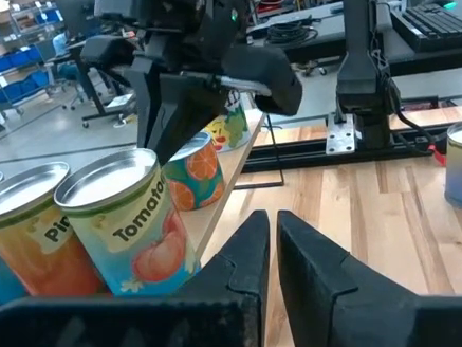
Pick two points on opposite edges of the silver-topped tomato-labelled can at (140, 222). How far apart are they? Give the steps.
Physical span ≈ 5.9 cm
Edge pixels: (84, 245), (176, 208)
Apparent span = √((176 − 84)² + (245 − 208)²) = 99 px
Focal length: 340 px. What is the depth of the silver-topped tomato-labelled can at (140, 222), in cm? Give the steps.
Depth = focal length × physical span ÷ apparent span = 340 × 5.9 ÷ 99 = 20.3 cm
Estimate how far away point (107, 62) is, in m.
0.287
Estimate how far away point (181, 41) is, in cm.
24.9
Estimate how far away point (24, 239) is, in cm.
21.7
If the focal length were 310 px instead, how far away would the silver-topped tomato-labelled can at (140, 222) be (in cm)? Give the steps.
Depth = focal length × physical span ÷ apparent span = 310 × 5.9 ÷ 99 = 18.5 cm
